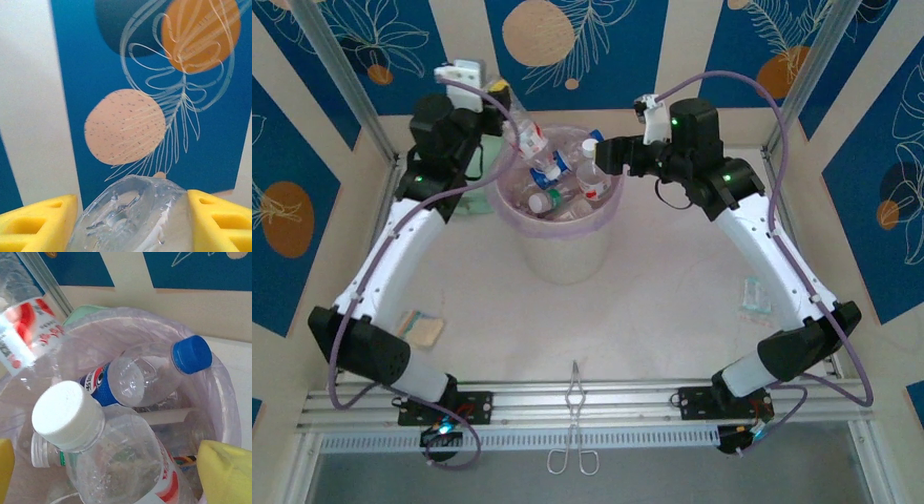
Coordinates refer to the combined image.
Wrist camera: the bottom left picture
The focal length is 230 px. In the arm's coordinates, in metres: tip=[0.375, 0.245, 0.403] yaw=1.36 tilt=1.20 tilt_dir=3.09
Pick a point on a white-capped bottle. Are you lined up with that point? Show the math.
White-capped bottle: pixel (115, 456)
Spot straight below the gripper: (142, 483)
Error right in the image ~ -0.009 m
Error up in the image ~ 0.010 m
Image right, in the arm's axes = (cos(yaw), sin(yaw)) = (cos(1.36), sin(1.36)) = (0.209, 0.978)
Image up, in the arm's axes = (-sin(yaw), cos(yaw)) = (-0.978, 0.209)
Move = error right * image right + error up * image up = -0.009 * (0.209, 0.978) + 0.010 * (-0.978, 0.209) = (-0.012, -0.007) m
New position = tip + move = (0.375, 0.245) + (-0.012, -0.007) = (0.363, 0.238) m
Length of the move = sqrt((-0.012)**2 + (-0.007)**2) = 0.014 m
Lined up (within 0.02 m)? 0.014 < 0.02, so yes
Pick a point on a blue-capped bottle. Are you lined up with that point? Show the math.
Blue-capped bottle: pixel (150, 374)
Spot straight below the gripper: (142, 483)
Error right in the image ~ 0.009 m
Error up in the image ~ 0.099 m
Image right, in the arm's axes = (cos(yaw), sin(yaw)) = (cos(1.36), sin(1.36)) = (0.209, 0.978)
Image up, in the arm's axes = (-sin(yaw), cos(yaw)) = (-0.978, 0.209)
Move = error right * image right + error up * image up = 0.009 * (0.209, 0.978) + 0.099 * (-0.978, 0.209) = (-0.095, 0.029) m
New position = tip + move = (0.375, 0.245) + (-0.095, 0.029) = (0.280, 0.274) m
Length of the move = sqrt((-0.095)**2 + 0.029**2) = 0.099 m
Lined up (within 0.02 m)? 0.099 >= 0.02, so no
